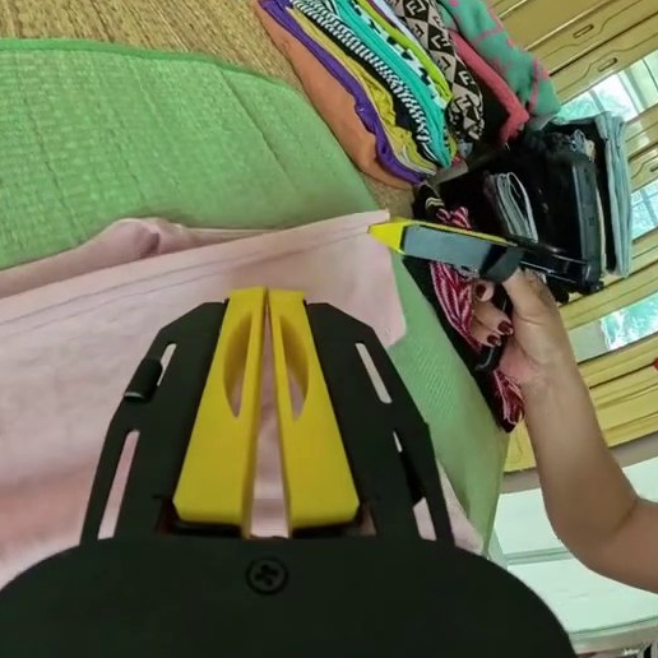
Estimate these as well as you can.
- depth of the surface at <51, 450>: 13 cm
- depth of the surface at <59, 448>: 13 cm
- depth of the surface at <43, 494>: 12 cm
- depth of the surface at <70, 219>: 16 cm
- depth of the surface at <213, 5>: 38 cm
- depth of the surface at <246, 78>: 36 cm
